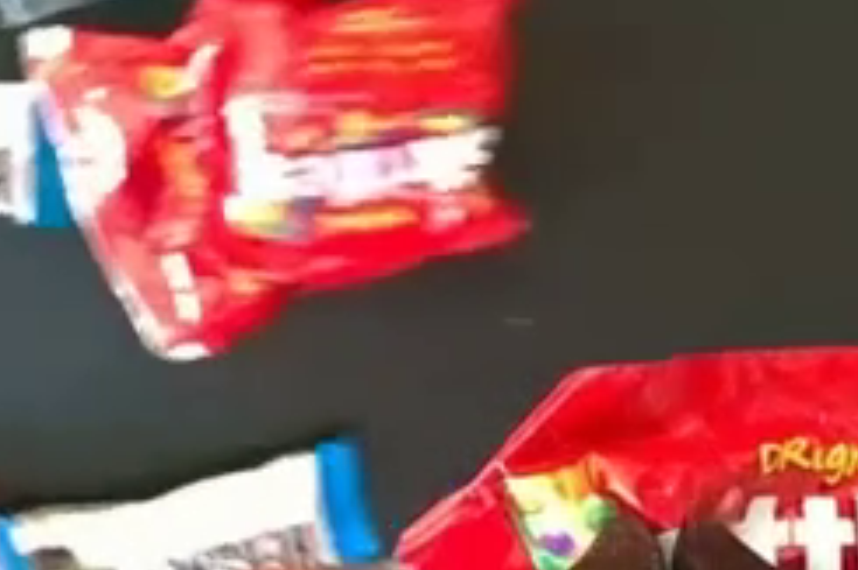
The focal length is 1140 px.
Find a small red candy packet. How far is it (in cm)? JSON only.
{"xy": [274, 134], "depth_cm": 25.3}
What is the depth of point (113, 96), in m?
0.254
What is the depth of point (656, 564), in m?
0.093
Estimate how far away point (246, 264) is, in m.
0.267
